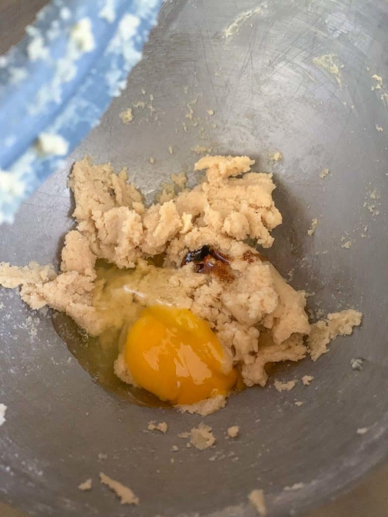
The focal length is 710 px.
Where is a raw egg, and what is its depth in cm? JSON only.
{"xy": [177, 356], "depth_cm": 25.9}
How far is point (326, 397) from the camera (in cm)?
24.0
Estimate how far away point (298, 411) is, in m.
0.240
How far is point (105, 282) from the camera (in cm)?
28.3
